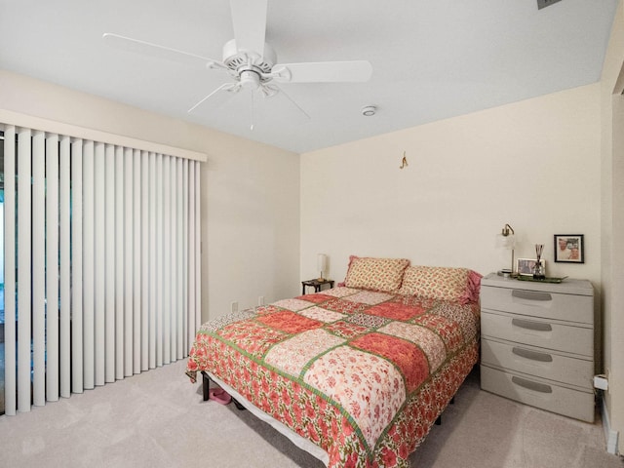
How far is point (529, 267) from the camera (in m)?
2.504
